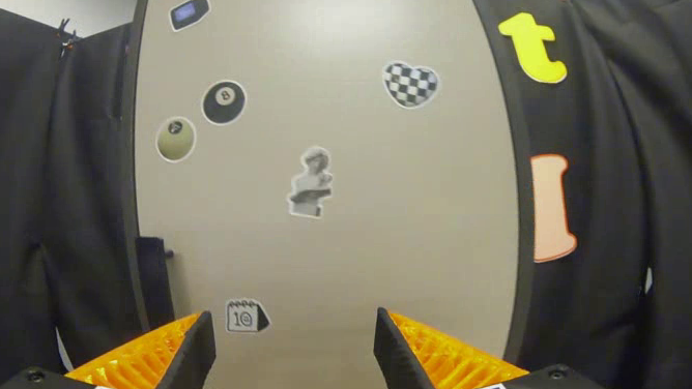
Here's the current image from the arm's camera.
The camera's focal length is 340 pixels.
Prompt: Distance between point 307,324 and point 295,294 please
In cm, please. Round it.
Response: Straight line: 4 cm.

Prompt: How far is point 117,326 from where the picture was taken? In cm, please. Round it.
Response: Roughly 80 cm from the viewpoint.

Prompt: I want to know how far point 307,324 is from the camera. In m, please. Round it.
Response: I'd say 0.28 m.

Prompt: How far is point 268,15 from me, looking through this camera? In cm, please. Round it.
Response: Somewhere near 28 cm.

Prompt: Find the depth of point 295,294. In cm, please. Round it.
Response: 28 cm, roughly.

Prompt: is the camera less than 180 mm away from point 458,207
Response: Nope.

